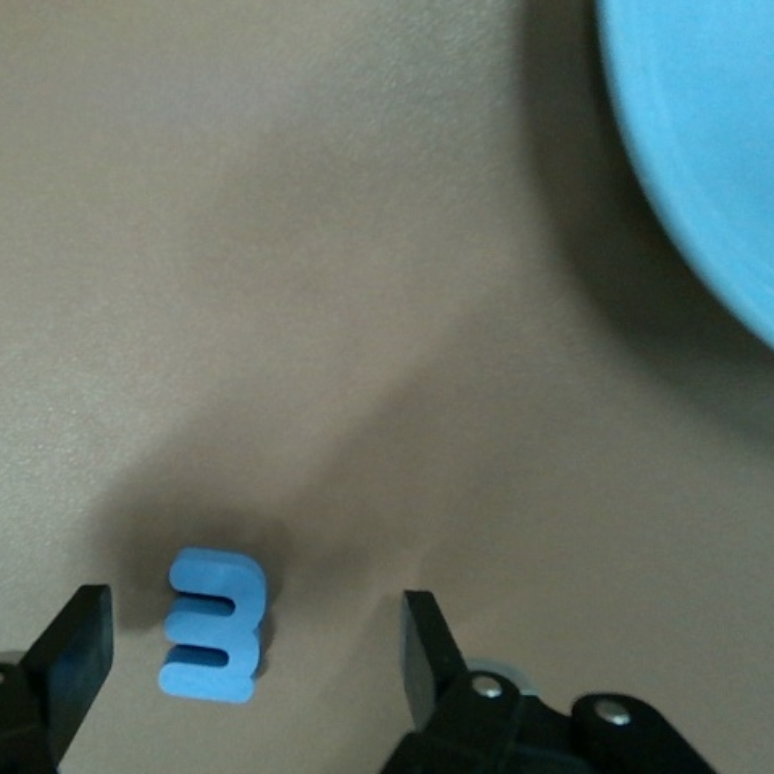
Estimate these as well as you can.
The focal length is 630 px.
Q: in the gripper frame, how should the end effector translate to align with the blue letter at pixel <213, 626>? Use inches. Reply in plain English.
Lining the jaws up with the blue letter at pixel <213, 626> requires a translation of 0.4 inches left and 0.3 inches up.

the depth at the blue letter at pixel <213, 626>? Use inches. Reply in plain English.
In this image, the depth of the blue letter at pixel <213, 626> is roughly 6.0 inches.

